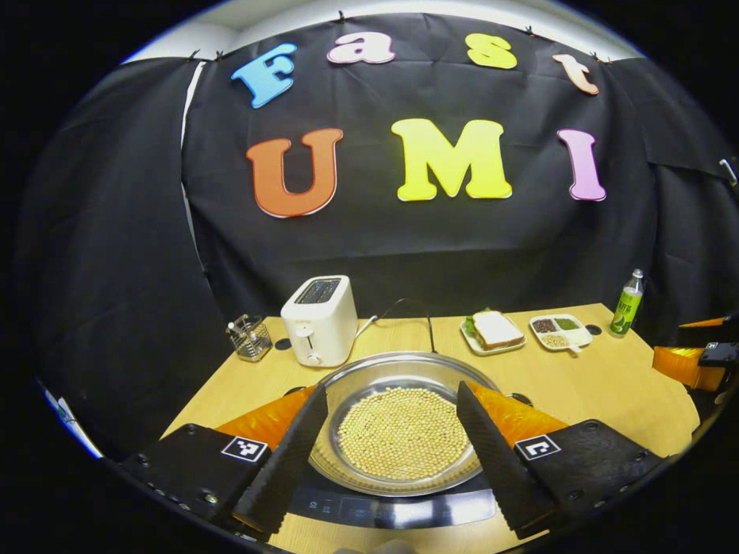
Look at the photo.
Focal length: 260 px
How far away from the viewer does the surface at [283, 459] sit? 0.067 m.
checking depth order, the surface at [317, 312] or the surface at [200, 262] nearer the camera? The surface at [317, 312].
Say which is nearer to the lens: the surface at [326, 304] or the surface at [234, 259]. The surface at [326, 304].
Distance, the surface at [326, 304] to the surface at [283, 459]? 0.440 m.
